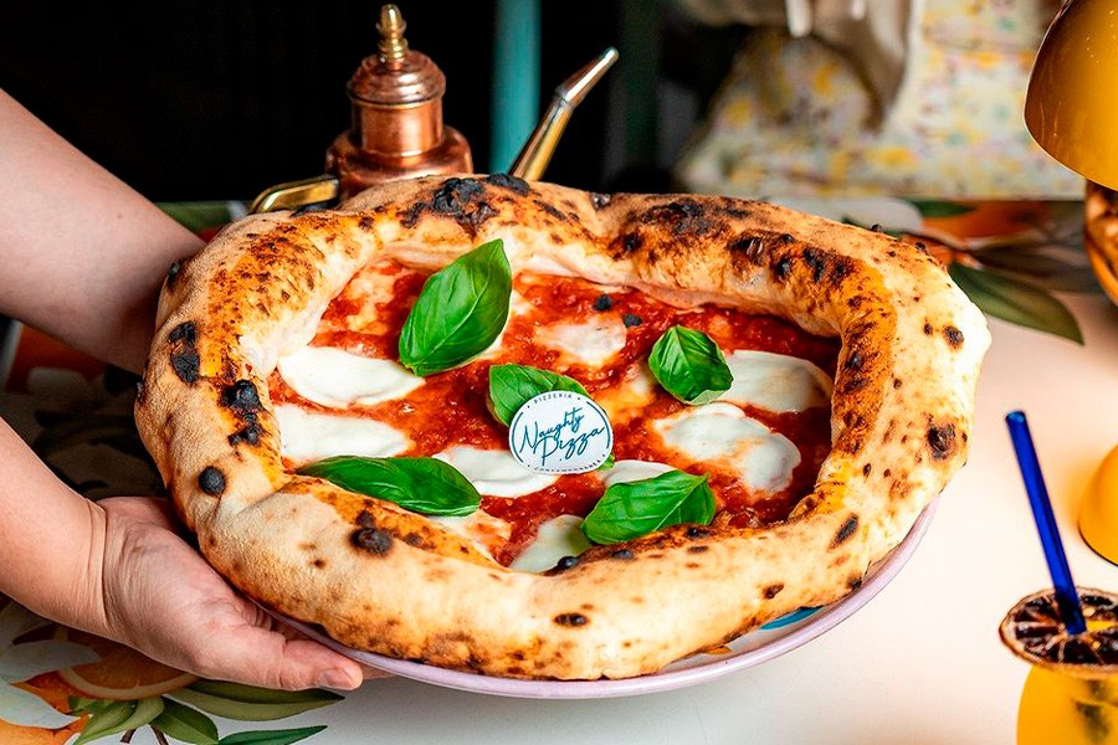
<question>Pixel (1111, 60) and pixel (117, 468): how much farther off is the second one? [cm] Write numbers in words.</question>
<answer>Fourteen centimetres</answer>
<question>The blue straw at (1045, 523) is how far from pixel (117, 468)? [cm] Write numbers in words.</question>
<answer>Forty-eight centimetres</answer>
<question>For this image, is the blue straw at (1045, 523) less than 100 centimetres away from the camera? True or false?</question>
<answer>True</answer>
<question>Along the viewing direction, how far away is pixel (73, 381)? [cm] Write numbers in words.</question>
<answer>One hundred twelve centimetres</answer>
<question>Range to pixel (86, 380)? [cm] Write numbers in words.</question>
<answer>One hundred twelve centimetres</answer>
